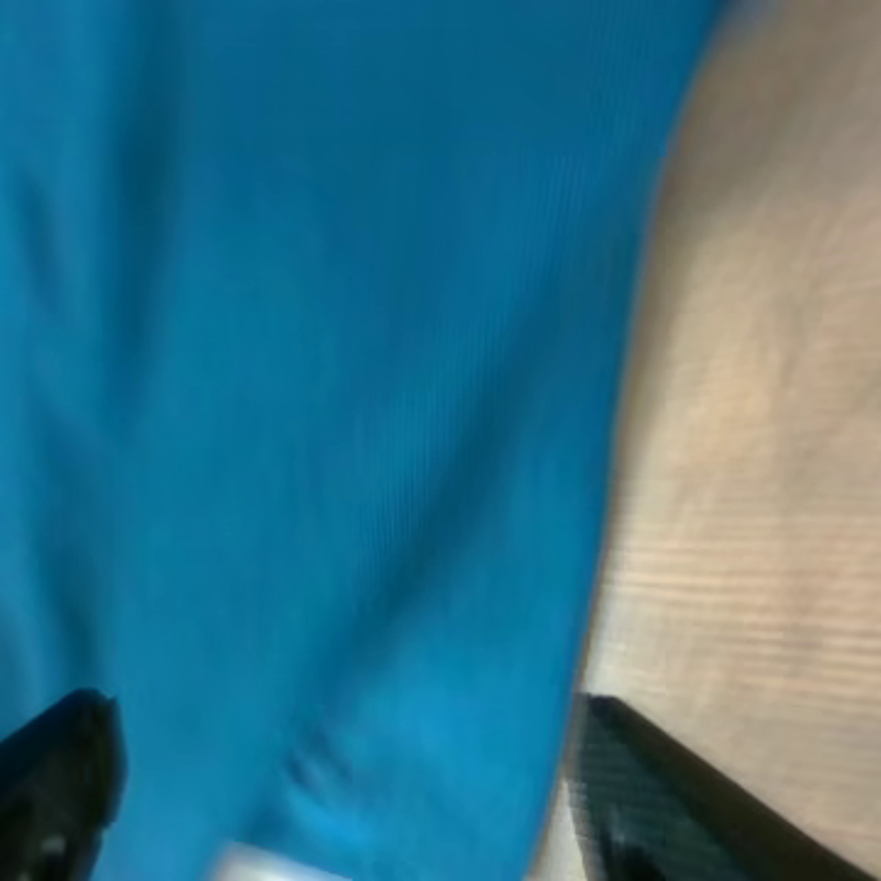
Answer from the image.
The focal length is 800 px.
**Question:** Would the hand remain short of the blue cloth @ 99,297 following a 26 centimetres forward move along its axis? Return a boolean.
**Answer:** false

**Question:** sideways and vertical correction to aim the gripper at the blue cloth @ 99,297? (Unit: cm) Roughly is fine.
**Answer:** 7 left and 1 up

